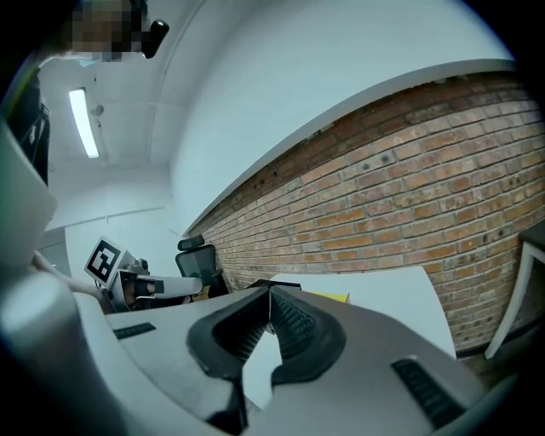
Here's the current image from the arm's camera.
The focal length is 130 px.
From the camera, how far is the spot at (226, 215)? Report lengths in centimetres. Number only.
116.2
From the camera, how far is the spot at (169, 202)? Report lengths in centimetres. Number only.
222.8
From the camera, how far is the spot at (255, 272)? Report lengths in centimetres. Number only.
101.8
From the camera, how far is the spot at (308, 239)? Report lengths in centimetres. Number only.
66.4
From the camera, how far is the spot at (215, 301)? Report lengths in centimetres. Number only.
7.7
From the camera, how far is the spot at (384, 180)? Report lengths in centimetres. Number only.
39.7
